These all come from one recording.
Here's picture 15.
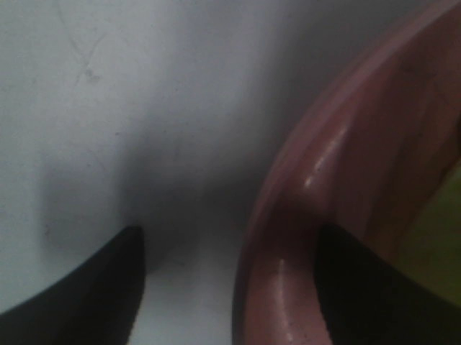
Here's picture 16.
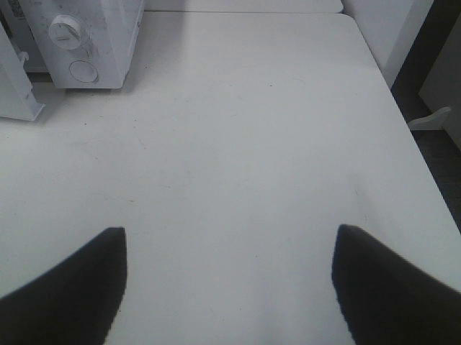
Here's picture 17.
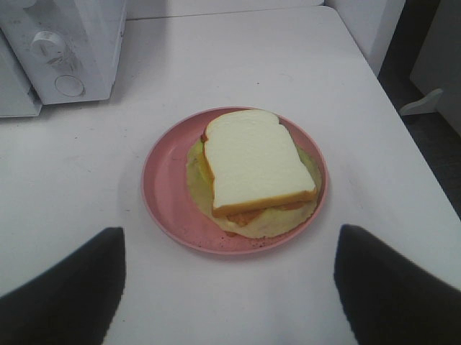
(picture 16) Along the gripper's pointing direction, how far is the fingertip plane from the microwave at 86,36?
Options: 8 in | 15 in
15 in
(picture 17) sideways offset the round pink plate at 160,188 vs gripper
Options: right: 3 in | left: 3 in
left: 3 in
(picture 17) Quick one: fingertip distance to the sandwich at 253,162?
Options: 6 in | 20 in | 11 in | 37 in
11 in
